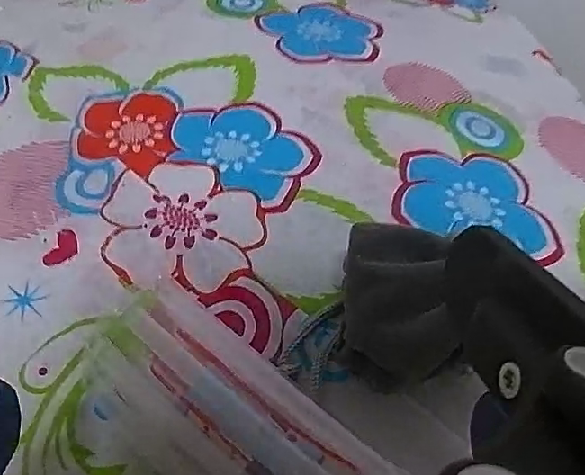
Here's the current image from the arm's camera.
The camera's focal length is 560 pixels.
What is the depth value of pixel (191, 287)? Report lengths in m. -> The camera is 0.197 metres from pixel (191, 287).
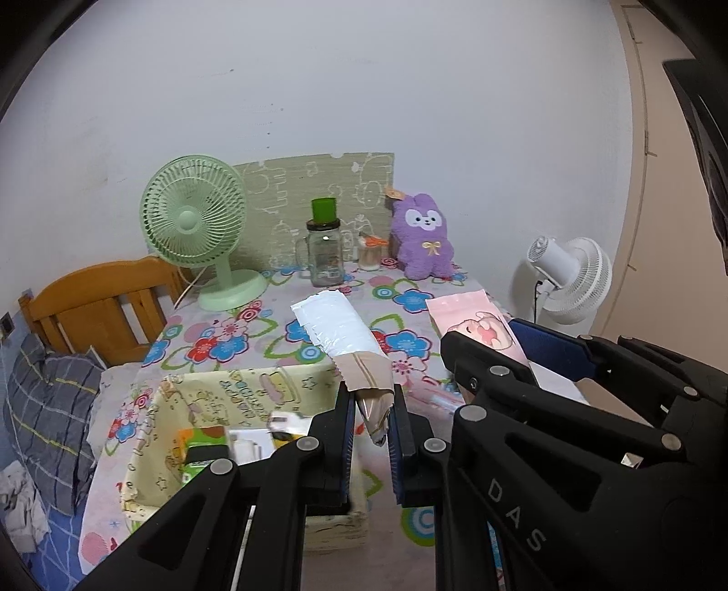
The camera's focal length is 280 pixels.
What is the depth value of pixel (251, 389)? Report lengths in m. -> The camera is 0.258 metres from pixel (251, 389).
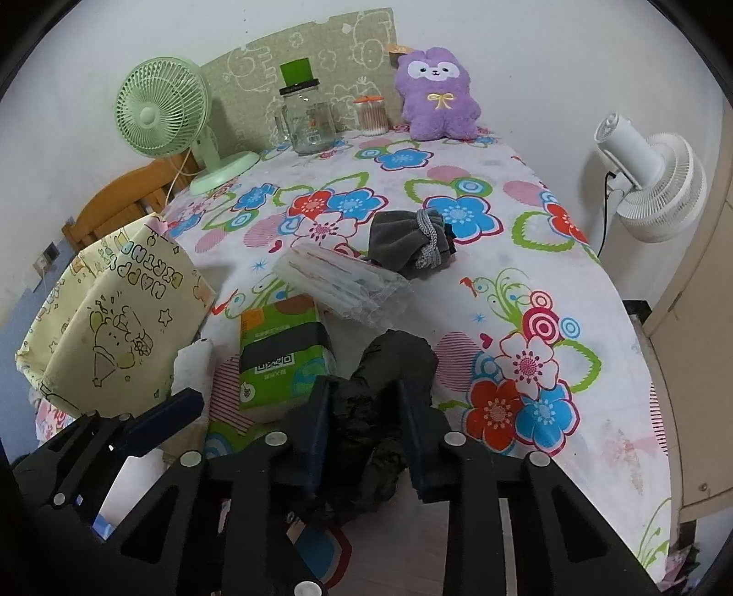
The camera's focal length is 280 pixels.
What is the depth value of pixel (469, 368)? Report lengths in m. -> The camera is 0.149 metres from pixel (469, 368).
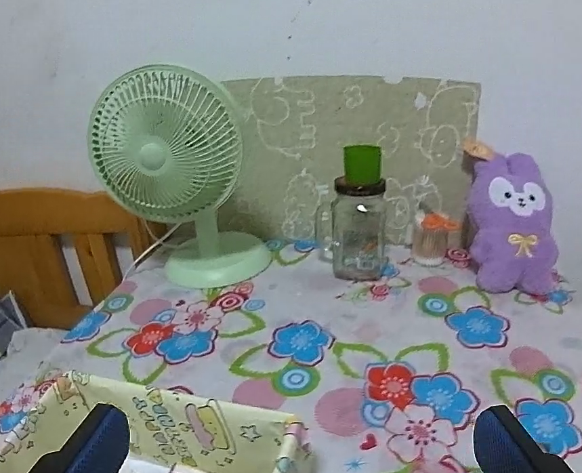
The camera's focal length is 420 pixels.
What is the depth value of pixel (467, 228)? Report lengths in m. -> The camera is 0.674 metres from pixel (467, 228).
